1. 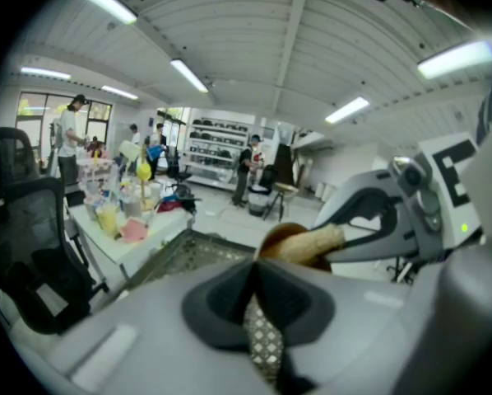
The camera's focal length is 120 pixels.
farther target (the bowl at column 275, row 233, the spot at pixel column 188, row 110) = the spot at pixel column 188, row 110
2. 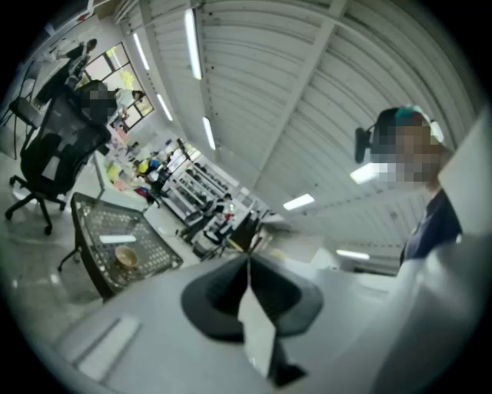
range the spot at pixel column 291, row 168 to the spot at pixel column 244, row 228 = 3.37 m
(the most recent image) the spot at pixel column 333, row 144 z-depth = 1.40 m
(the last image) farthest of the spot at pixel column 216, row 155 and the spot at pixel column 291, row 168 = the spot at pixel column 216, row 155
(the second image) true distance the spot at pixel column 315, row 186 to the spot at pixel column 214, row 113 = 2.98 m
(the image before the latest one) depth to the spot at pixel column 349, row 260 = 0.08 m
